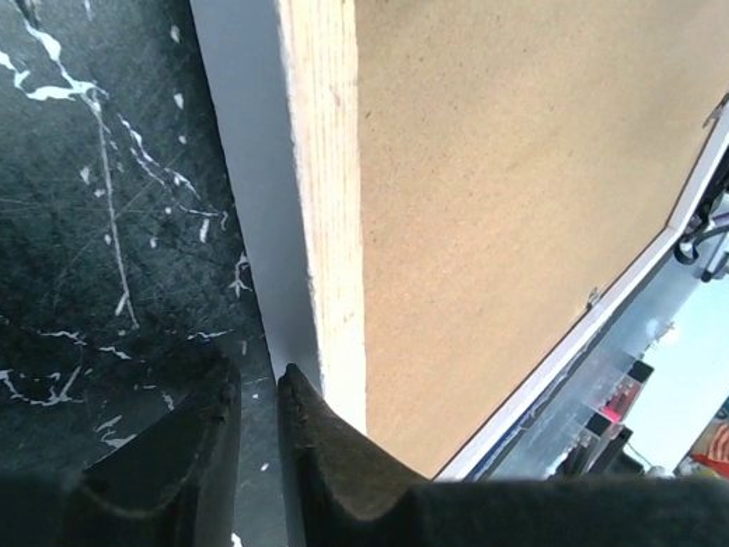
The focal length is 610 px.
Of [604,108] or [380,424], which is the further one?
[604,108]

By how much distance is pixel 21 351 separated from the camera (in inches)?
3.71

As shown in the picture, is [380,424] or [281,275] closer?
[281,275]

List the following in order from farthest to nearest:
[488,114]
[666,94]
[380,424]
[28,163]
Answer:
[666,94] > [380,424] > [488,114] > [28,163]

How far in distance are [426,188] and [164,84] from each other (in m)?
0.09

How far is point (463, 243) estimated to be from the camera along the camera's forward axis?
0.663 feet

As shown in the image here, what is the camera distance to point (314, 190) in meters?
0.10

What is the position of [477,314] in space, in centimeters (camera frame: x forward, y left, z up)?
(24.7, -4.3, -1.6)

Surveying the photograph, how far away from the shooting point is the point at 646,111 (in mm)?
298

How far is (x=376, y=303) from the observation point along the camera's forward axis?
17.3cm

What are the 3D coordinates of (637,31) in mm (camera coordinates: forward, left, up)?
(231, -93, 84)

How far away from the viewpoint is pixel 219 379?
12.2cm

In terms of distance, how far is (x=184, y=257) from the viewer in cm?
11.4

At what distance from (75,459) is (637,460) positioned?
4.004 feet

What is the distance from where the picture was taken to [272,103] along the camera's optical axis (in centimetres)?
9.1

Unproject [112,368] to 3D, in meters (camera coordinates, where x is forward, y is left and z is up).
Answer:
(0.114, 0.050, -0.019)

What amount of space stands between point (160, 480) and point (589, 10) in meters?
0.18

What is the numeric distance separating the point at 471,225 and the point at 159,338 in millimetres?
113

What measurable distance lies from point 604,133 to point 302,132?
20.2 cm

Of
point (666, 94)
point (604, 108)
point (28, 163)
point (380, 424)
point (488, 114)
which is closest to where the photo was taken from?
point (28, 163)

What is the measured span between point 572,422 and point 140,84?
31.38 inches

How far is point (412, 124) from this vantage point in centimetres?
14.4

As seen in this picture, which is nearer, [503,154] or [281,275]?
[281,275]
